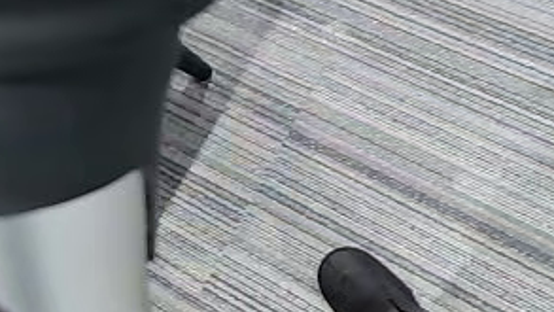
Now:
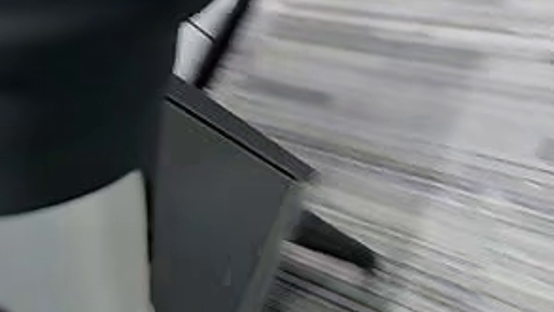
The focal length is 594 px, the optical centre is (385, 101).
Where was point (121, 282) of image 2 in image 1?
on the gripper
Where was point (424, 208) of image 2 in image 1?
[260, 25]
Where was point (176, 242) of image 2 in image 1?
out of view
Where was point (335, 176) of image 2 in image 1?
out of view
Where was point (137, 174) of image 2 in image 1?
on the gripper
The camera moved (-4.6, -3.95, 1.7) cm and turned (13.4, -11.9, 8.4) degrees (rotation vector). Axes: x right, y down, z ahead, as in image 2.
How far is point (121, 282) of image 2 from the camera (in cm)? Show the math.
In image 1: it moves with the camera, so can't triangulate
Depth by eye ≈ 7.5 cm
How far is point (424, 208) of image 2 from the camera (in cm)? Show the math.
In image 1: (260, 25)
Lens distortion: small
With the camera's turn undone = (260, 25) rotated by (-13.4, 11.9, -8.4) degrees = (386, 174)
Disparity in x = 386 - 424 = -38 px
Pixels from centre = 386 - 385 = 1 px
Depth = (focal length × move right - pixels from centre × move ahead) / disparity = (594 × (-4.6) - 1 × 1.7) / (-38) = (-2732.4 - 1.7) / (-38) = -2734.1 / (-38) = 72.0 cm
